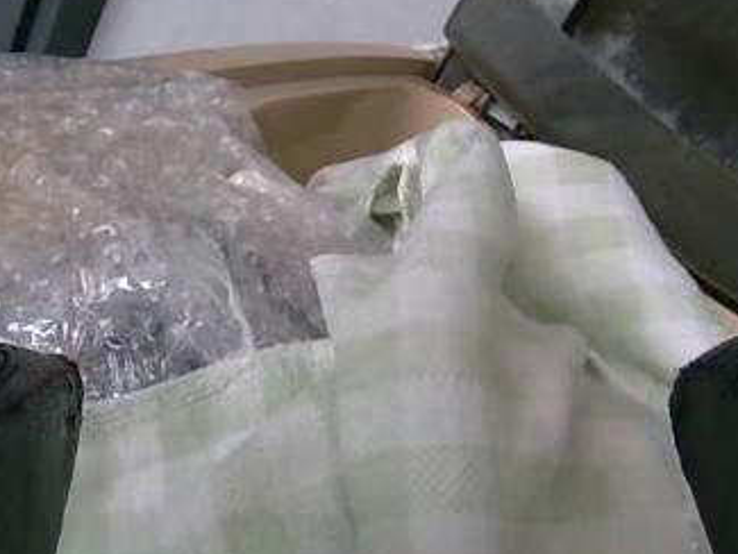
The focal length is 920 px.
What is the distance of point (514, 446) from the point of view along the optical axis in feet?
0.437

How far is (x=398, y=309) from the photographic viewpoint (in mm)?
150

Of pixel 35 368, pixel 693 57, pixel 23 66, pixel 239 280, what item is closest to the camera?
pixel 35 368

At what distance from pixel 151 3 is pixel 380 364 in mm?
675

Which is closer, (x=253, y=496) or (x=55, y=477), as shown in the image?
(x=55, y=477)

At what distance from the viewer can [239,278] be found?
18.8 centimetres

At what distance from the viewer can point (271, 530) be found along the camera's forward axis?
0.441 feet

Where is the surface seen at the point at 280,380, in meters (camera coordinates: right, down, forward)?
(-0.015, 0.017, 0.151)

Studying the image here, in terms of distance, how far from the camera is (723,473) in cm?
9.7

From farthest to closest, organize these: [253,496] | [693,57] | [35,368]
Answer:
[693,57], [253,496], [35,368]

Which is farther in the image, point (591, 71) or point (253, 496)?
point (591, 71)

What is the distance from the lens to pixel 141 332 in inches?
6.78

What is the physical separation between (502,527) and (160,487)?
0.053 meters

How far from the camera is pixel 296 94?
38.0 centimetres

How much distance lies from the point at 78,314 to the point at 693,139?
1.211 feet

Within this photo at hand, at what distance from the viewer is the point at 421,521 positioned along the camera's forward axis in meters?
0.126

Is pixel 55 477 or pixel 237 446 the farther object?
pixel 237 446

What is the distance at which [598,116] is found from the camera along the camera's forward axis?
1.568 feet

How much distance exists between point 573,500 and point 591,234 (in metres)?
0.101

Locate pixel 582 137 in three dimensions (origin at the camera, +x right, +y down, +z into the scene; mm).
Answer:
(109, -71, 480)

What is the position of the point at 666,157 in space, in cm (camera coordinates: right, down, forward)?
(14.7, -5.9, 46.9)

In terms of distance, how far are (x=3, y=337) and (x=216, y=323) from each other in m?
0.040

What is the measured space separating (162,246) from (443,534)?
0.094 meters
